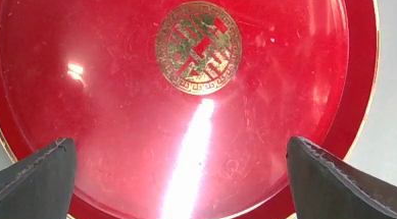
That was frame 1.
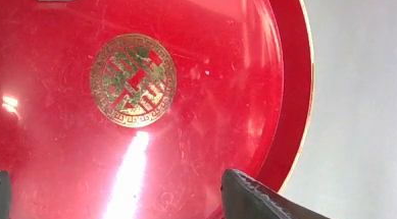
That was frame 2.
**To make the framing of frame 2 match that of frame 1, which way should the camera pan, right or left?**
Left.

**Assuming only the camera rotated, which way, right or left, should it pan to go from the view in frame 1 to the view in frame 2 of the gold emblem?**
Right.

